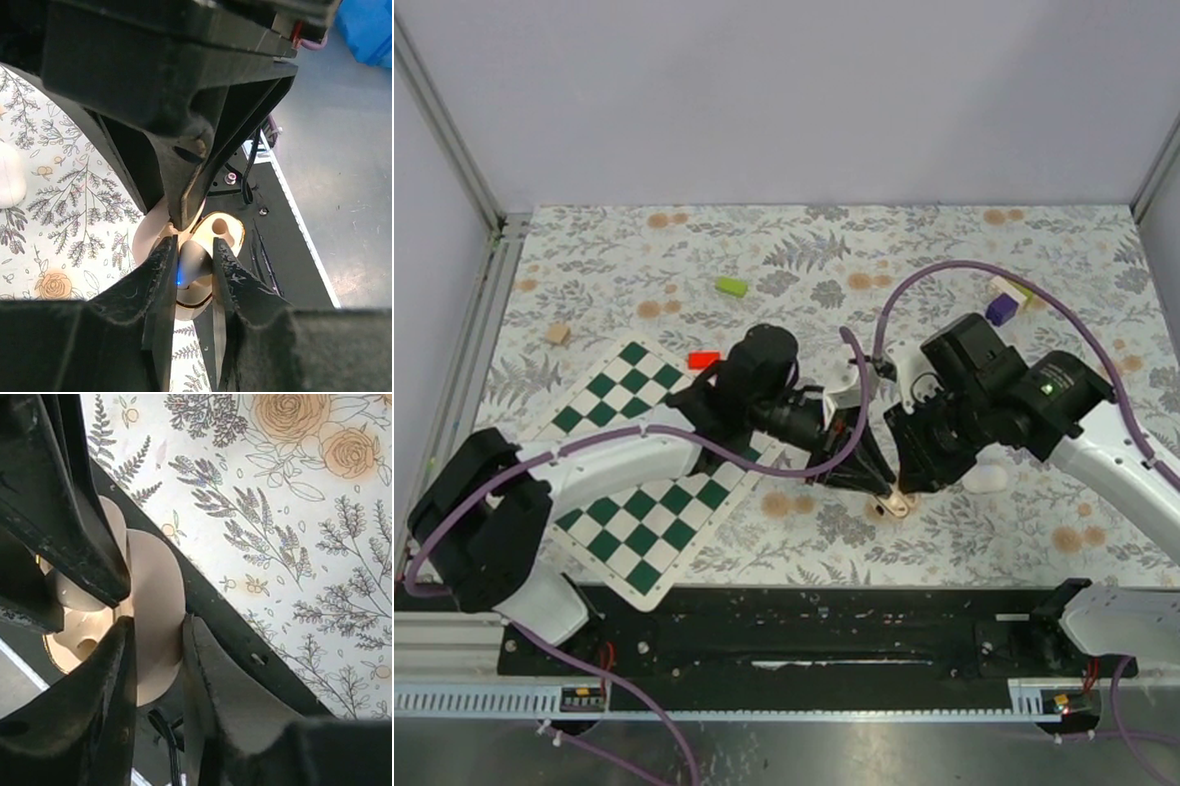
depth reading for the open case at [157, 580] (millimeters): 134
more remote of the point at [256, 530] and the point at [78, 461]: point at [256, 530]
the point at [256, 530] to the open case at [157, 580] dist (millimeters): 197
